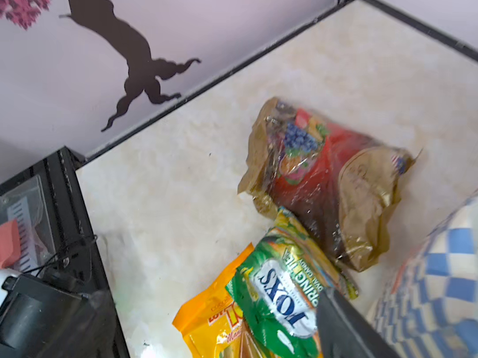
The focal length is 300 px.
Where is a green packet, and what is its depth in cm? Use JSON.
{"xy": [283, 275], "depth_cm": 31.1}
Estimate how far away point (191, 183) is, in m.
0.508
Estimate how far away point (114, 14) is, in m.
0.498
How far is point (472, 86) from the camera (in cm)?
50.0
